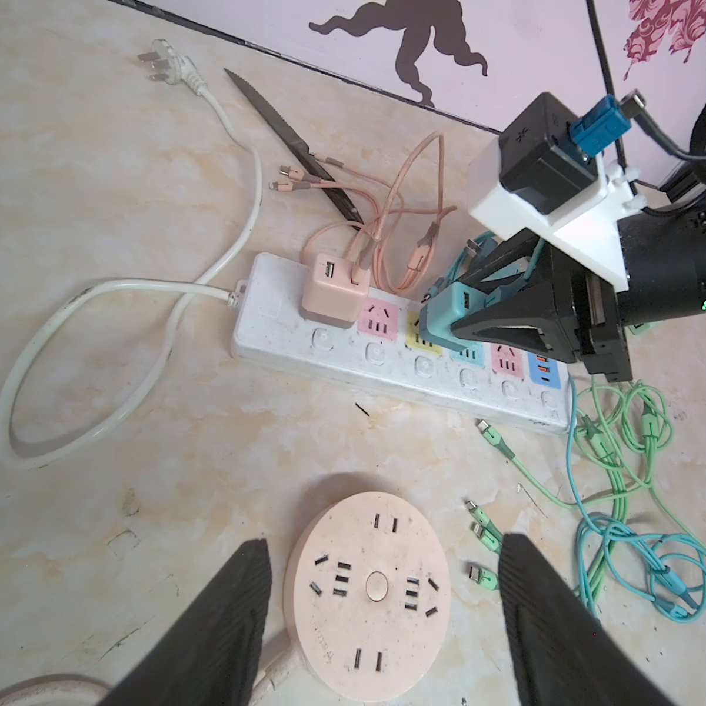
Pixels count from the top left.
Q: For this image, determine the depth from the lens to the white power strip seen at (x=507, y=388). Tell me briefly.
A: Depth: 33.9cm.
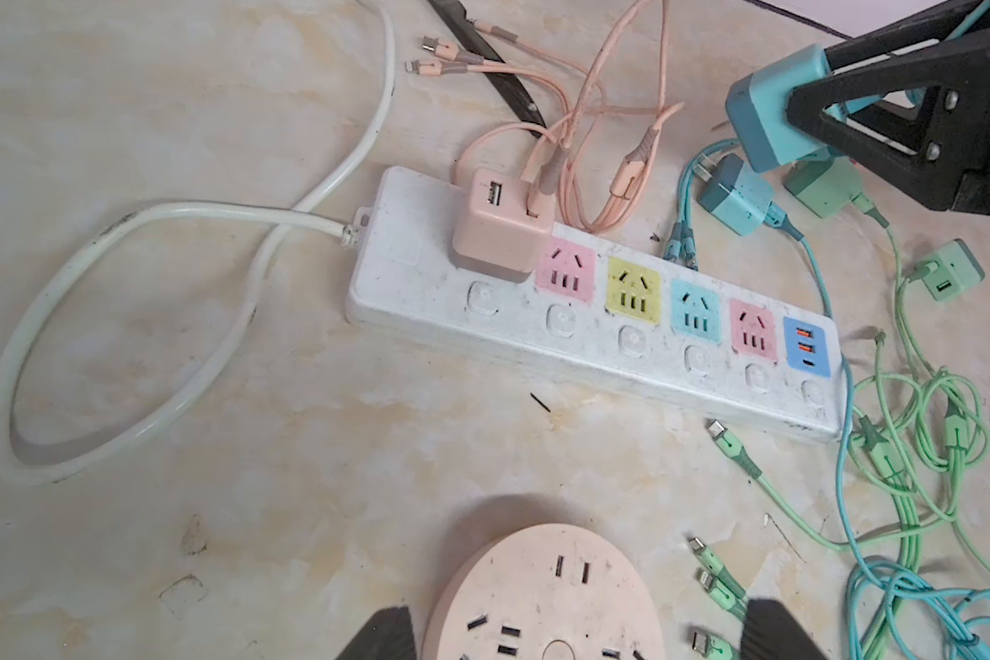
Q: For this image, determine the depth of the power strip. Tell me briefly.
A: Depth: 31.0cm.
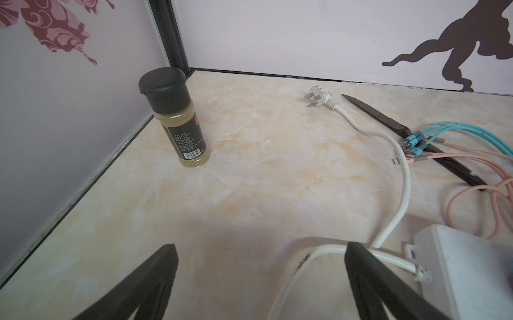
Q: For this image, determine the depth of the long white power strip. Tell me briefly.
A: Depth: 13.2cm.
